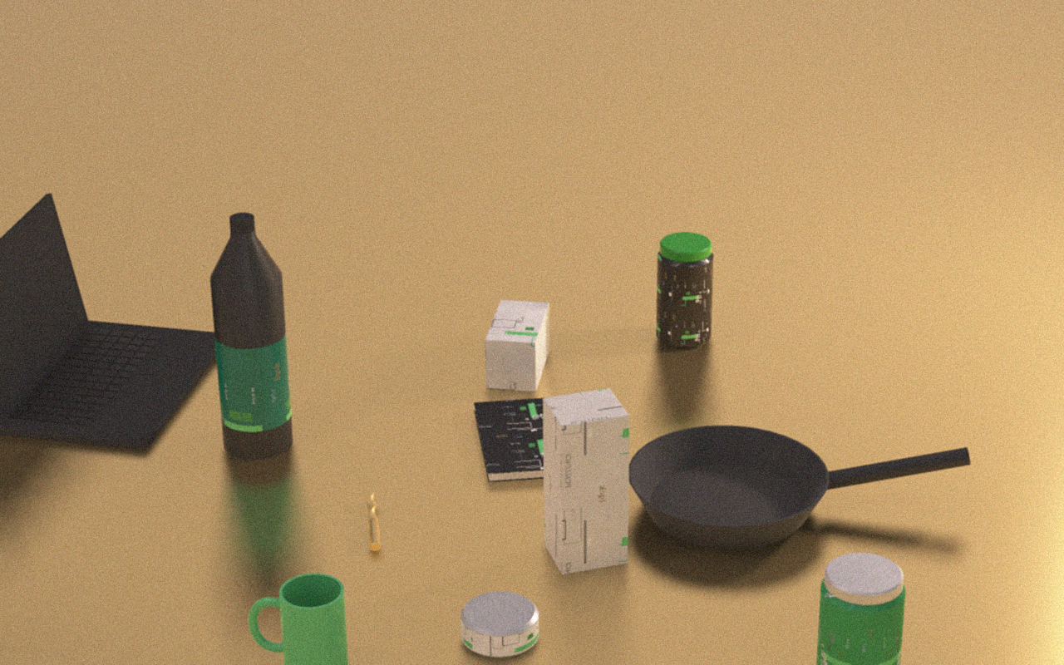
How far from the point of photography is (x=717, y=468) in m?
2.792

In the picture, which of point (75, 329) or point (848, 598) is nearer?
point (848, 598)

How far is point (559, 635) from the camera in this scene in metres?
2.478

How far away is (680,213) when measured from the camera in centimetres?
350.4

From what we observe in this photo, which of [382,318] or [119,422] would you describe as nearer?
[119,422]

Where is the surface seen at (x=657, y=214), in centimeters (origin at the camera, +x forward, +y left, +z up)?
(350.2, -19.3, 18.3)

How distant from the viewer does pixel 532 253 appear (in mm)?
3374

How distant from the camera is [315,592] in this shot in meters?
2.422

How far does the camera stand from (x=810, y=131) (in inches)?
149.76

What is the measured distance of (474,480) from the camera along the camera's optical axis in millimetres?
2779

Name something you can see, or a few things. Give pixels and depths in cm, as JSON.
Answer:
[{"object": "jar", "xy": [861, 611], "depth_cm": 228.3}, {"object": "laptop", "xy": [79, 355], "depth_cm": 306.3}]

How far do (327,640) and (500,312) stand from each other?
2.507 ft

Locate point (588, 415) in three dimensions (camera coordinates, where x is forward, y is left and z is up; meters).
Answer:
(2.521, -0.063, -0.092)

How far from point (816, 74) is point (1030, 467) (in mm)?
1410

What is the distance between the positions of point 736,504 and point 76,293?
100.6 centimetres

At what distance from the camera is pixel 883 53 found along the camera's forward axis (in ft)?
13.603

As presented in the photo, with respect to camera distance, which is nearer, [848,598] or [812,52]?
[848,598]

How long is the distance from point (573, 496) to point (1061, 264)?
3.619ft
